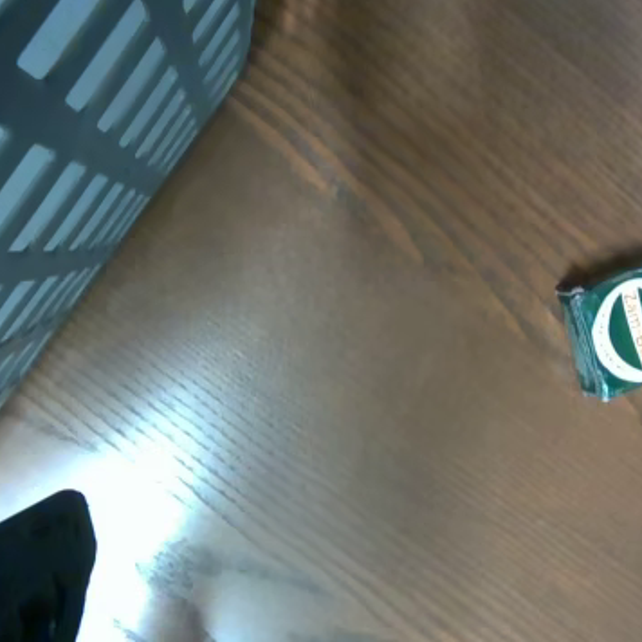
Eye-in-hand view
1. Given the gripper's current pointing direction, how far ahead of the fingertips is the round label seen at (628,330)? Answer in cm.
21.1 centimetres
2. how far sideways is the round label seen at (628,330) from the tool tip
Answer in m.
Right: 0.140 metres
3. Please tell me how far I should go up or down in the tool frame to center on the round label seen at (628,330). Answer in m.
Down: 0.073 metres
